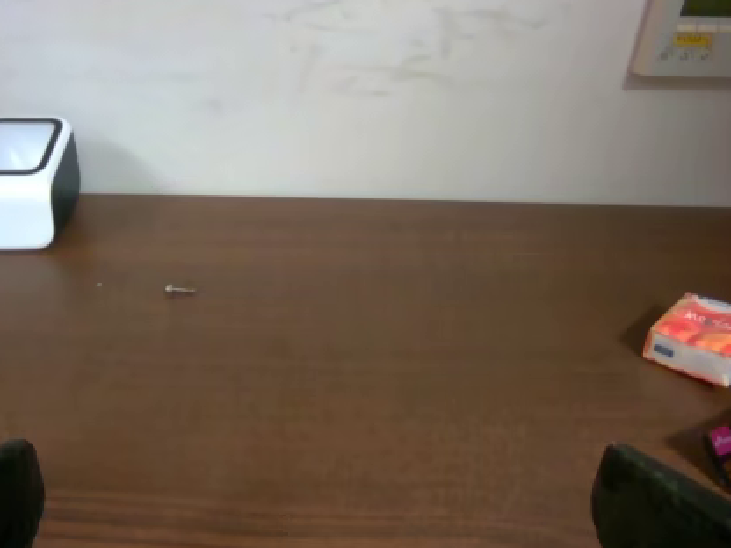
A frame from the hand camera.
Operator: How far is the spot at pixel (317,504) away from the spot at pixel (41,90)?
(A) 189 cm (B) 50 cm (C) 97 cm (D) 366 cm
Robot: (B)
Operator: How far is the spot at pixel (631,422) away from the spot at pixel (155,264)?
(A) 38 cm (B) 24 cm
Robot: (A)
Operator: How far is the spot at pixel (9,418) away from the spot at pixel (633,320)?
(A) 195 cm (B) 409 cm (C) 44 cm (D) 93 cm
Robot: (C)
